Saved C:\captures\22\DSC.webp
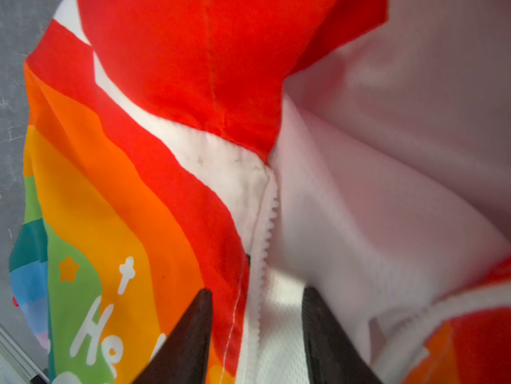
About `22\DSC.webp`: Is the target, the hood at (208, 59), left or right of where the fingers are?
Left

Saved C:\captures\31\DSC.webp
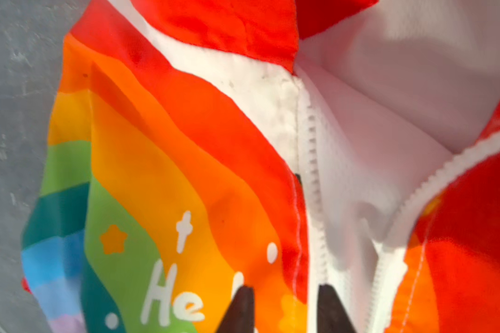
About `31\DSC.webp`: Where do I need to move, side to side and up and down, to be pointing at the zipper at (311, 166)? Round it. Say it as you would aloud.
One centimetre to the right, then two centimetres up

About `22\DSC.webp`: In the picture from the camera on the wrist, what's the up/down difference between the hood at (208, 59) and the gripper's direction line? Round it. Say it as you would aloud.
Eight centimetres up

